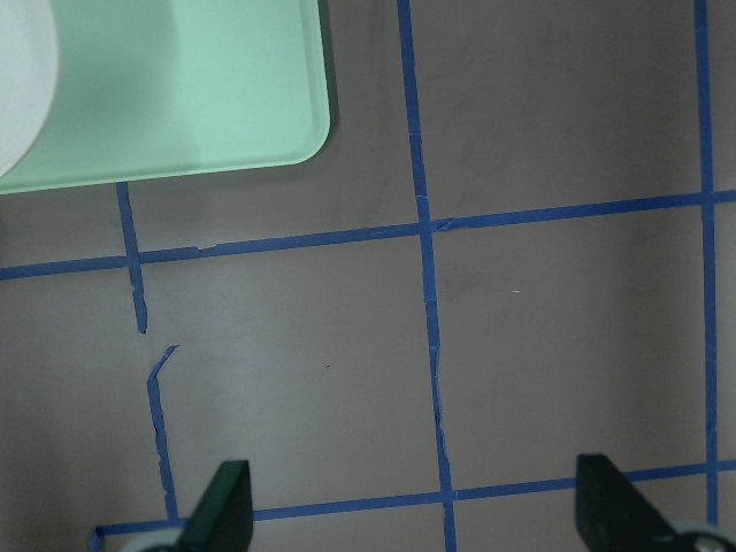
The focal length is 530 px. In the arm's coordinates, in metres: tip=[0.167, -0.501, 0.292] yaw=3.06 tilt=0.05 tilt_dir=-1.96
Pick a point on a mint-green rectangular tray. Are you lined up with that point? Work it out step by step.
Mint-green rectangular tray: pixel (177, 86)
Where the gripper would land: (382, 325)
Gap right in the picture ≈ -0.159 m
Gap up in the picture ≈ 0.198 m
Picture right, in the arm's axes = (cos(yaw), sin(yaw)) = (cos(3.06), sin(3.06)) = (-0.997, 0.082)
Picture up, in the arm's axes = (-sin(yaw), cos(yaw)) = (-0.082, -0.997)
Move = gap right * picture right + gap up * picture up = -0.159 * (-0.997, 0.082) + 0.198 * (-0.082, -0.997) = (0.142, -0.210) m
New position = tip + move = (0.167, -0.501) + (0.142, -0.210) = (0.309, -0.711) m
Length of the move = sqrt(0.142^2 + (-0.210)^2) = 0.254 m
Lined up (within 0.02 m)? 0.254 >= 0.02, so no
